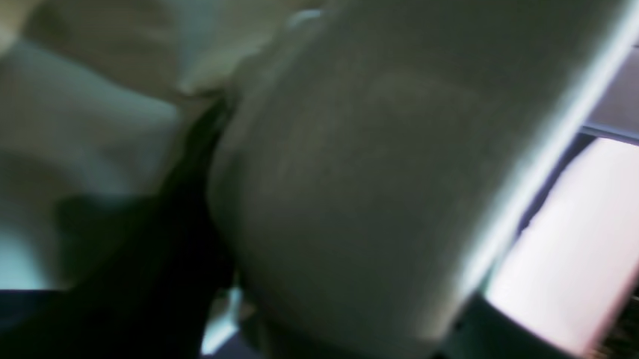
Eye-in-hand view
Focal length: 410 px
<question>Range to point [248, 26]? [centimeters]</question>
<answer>about 17.3 centimeters</answer>
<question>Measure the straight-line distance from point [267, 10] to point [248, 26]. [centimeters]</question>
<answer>about 1.2 centimeters</answer>
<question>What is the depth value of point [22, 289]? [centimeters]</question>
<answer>about 15.1 centimeters</answer>
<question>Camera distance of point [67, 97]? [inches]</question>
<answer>about 5.4 inches</answer>
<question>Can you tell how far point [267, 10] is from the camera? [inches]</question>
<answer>about 7.0 inches</answer>
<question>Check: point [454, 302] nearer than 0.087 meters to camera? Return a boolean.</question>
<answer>true</answer>
